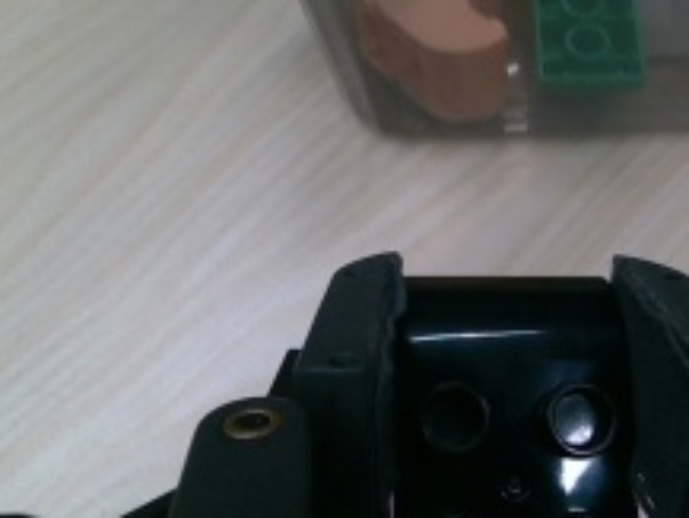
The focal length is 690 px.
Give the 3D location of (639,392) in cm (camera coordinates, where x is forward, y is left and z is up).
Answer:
(8.6, -3.9, -1.8)

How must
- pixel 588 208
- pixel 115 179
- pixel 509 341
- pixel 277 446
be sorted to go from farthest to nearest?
pixel 115 179 > pixel 588 208 > pixel 509 341 > pixel 277 446

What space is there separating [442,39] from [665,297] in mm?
116

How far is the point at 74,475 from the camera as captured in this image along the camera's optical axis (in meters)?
0.207

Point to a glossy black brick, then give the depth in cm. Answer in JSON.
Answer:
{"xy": [512, 449], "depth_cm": 8.9}

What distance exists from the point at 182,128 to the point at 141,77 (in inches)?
1.17

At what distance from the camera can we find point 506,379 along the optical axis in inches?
3.59

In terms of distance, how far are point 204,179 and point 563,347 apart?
172 millimetres

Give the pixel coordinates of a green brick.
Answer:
(585, 27)

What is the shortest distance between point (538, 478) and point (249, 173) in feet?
0.562

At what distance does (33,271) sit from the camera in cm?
23.8

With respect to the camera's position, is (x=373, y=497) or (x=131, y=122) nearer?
(x=373, y=497)

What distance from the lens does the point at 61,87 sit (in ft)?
0.884

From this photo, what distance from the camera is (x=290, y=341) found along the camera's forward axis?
21.1 cm

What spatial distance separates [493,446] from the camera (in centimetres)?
8.9

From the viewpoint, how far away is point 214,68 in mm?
261

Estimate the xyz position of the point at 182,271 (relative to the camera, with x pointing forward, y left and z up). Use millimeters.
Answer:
(228, 50, -4)

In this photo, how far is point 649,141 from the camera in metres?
0.216

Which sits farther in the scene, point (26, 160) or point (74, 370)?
point (26, 160)
